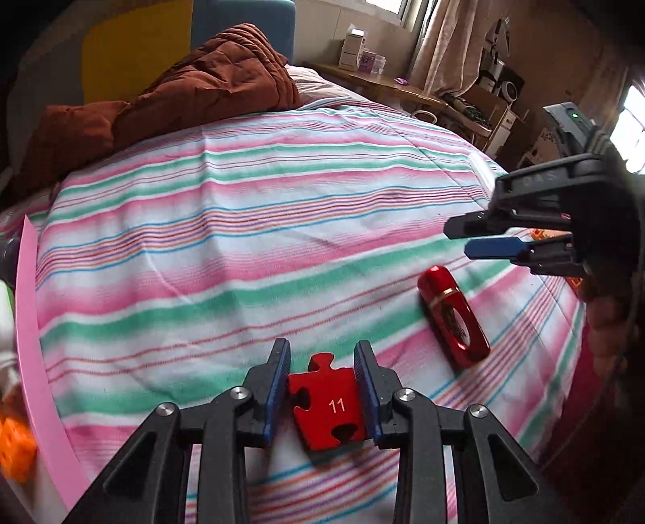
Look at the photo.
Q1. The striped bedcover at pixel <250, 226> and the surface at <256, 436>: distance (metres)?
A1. 0.149 m

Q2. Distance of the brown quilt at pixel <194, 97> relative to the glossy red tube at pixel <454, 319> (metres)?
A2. 0.386 m

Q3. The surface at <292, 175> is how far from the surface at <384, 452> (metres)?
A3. 0.238 m

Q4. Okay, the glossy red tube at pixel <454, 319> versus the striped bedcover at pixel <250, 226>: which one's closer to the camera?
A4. the glossy red tube

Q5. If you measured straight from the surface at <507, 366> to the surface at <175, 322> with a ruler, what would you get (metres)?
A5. 0.231 m

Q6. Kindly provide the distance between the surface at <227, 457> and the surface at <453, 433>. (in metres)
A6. 0.067 m

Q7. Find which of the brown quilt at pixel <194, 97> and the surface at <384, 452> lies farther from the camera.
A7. the brown quilt at pixel <194, 97>

